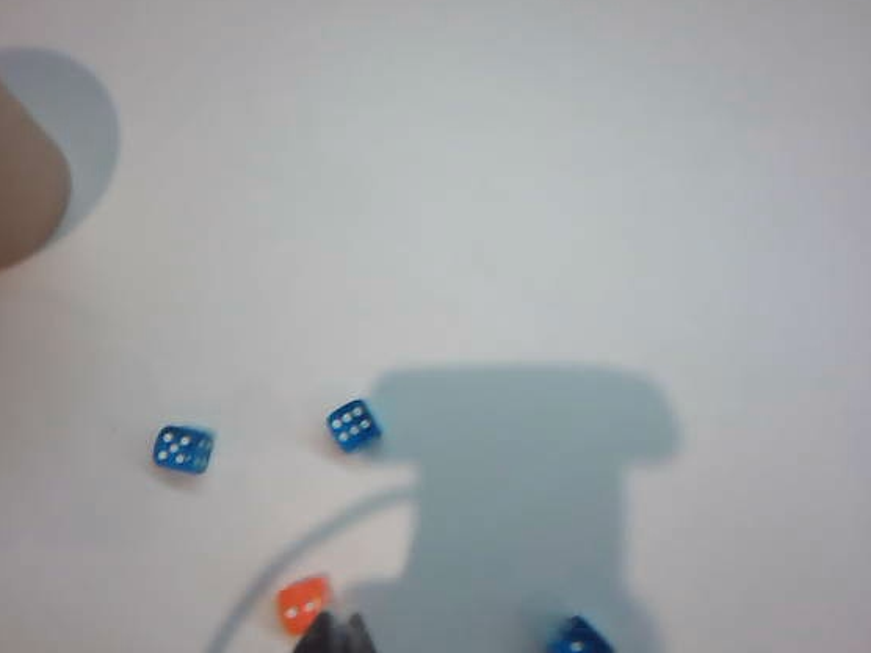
When passing the orange die seen at (304, 598) over to the blue dice seen at (578, 652), does the object travel leftward in the photo? -> no
From which side should air be blown at the orange die seen at (304, 598) to move it toward the photo's middle, right or left? -> left
In the camera's view, which way, right or left, should the blue dice seen at (578, 652) be pushed to move it toward the gripper? -> left
